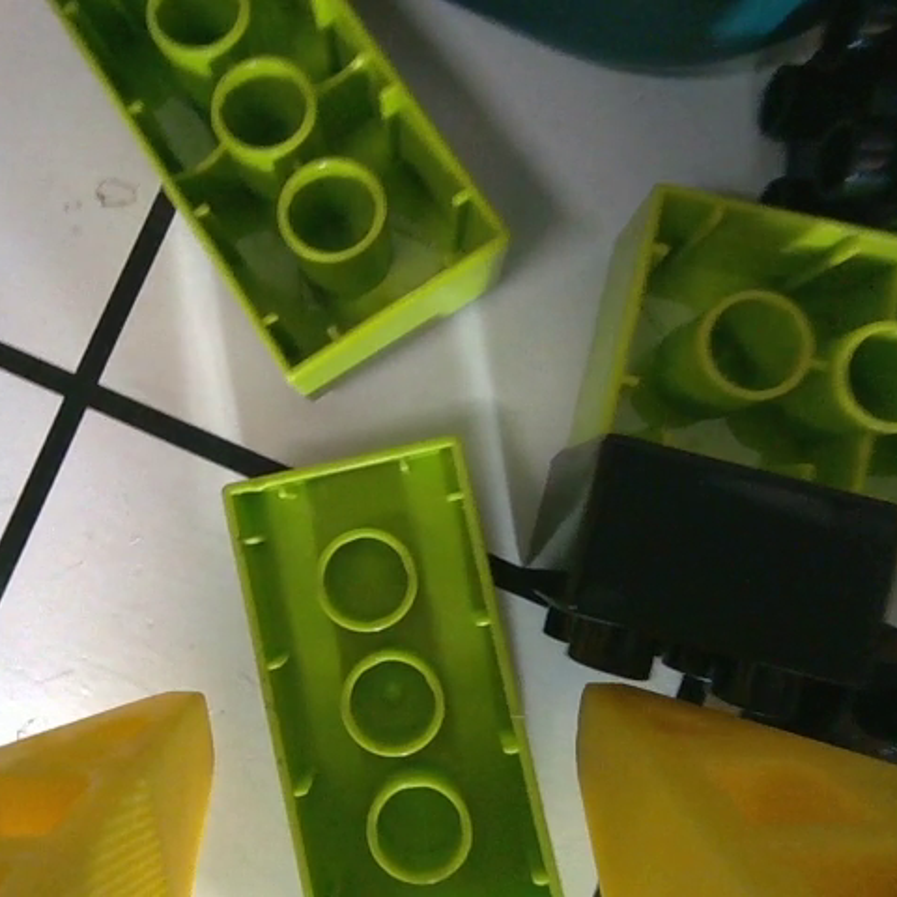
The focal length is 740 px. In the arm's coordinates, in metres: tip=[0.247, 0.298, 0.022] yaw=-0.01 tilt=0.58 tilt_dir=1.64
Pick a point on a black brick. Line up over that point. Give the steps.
Black brick: at (722, 561)
Where the gripper would land: (391, 727)
Gap right in the image ≈ 0.035 m
Gap up in the image ≈ 0.021 m
Image right, in the arm's axes = (cos(yaw), sin(yaw)) = (cos(-0.01), sin(-0.01)) = (1.000, -0.010)
Image up, in the arm's axes = (-sin(yaw), cos(yaw)) = (0.010, 1.000)
Move = gap right × image right + gap up × image up = 0.035 × (1.000, -0.010) + 0.021 × (0.010, 1.000) = (0.035, 0.021) m
New position = tip + move = (0.247, 0.298) + (0.035, 0.021) = (0.282, 0.319) m
Distance to move = √(0.035² + 0.021²) = 0.041 m
Lined up to begin with (within 0.02 m)? 0.041 ≥ 0.02, so no
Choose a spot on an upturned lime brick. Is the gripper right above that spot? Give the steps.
Upturned lime brick: at (395, 673)
Where the gripper would land: (391, 727)
Gap right in the image ≈ 0.000 m
Gap up in the image ≈ 0.007 m
Image right, in the arm's axes = (cos(yaw), sin(yaw)) = (cos(-0.01), sin(-0.01)) = (1.000, -0.010)
Image up, in the arm's axes = (-sin(yaw), cos(yaw)) = (0.010, 1.000)
Move = gap right × image right + gap up × image up = 0.000 × (1.000, -0.010) + 0.007 × (0.010, 1.000) = (0.000, 0.007) m
New position = tip + move = (0.247, 0.298) + (0.000, 0.007) = (0.247, 0.305) m
Distance to move = √(0.000² + 0.007²) = 0.007 m
Lined up (within 0.02 m)? 0.007 < 0.02, so yes
